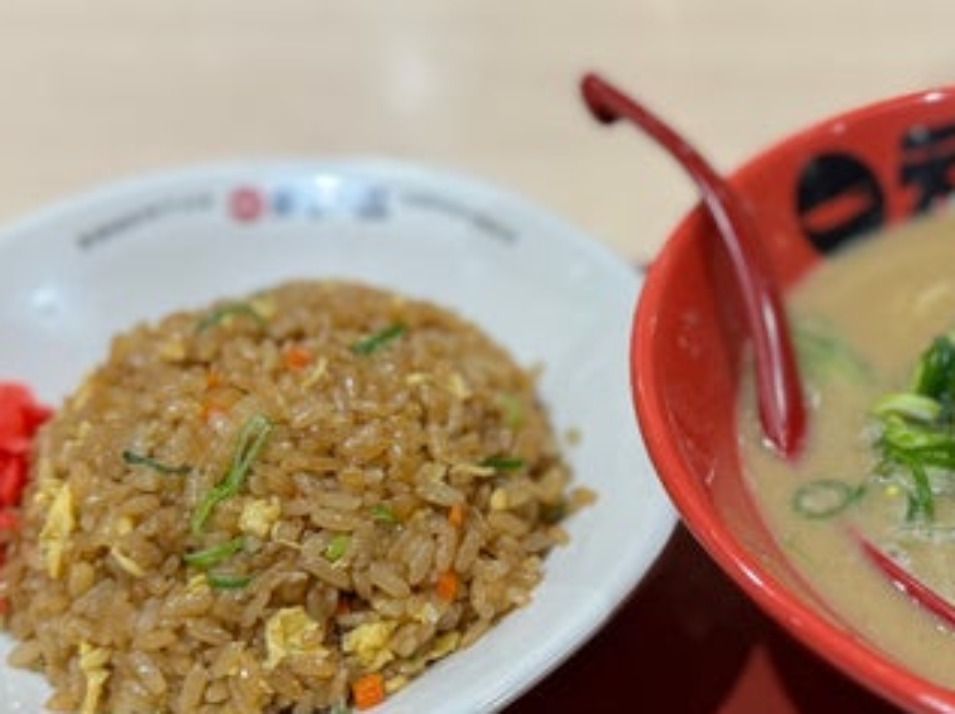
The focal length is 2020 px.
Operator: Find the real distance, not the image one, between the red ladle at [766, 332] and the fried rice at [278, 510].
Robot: 4 inches
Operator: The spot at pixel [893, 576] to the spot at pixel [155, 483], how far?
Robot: 6 inches
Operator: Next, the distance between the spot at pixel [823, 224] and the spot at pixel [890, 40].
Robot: 7 inches
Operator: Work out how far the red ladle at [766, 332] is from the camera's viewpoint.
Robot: 16 inches
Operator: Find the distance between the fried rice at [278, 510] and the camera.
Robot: 15 inches
